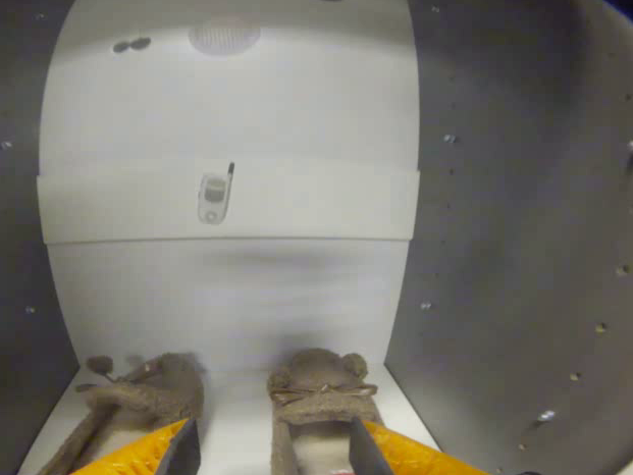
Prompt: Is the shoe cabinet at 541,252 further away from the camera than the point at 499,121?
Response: no

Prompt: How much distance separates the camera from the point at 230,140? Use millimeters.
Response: 254 millimeters

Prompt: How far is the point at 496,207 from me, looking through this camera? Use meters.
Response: 0.193 meters

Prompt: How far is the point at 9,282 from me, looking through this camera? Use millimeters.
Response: 174 millimeters

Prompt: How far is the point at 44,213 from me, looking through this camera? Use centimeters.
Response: 22.6 centimeters

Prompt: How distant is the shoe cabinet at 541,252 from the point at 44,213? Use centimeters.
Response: 37.2 centimeters

